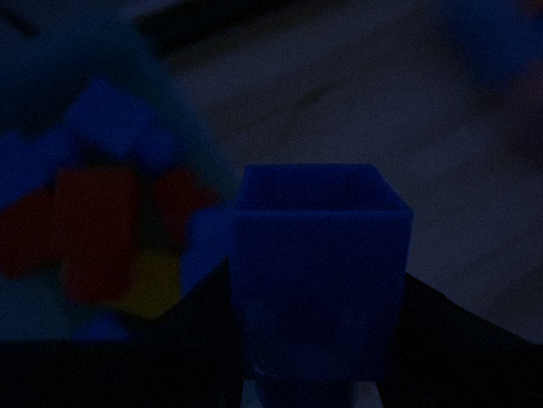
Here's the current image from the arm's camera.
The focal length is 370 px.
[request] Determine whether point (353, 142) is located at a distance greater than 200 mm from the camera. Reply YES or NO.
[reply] YES
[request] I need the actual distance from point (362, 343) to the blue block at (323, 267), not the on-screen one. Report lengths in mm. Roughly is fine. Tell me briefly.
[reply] 20 mm or so.
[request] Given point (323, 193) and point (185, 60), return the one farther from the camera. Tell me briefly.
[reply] Point (185, 60) is farther.
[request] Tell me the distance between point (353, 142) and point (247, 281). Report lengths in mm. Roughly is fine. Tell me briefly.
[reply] Best guess: 199 mm.
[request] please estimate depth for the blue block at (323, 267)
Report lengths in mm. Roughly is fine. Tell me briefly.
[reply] I'd estimate 66 mm.
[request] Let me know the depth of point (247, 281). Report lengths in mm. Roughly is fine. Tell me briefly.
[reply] I'd estimate 68 mm.
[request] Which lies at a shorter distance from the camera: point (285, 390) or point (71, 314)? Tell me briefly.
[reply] That would be point (285, 390).
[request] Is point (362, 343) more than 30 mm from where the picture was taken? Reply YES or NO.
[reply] YES
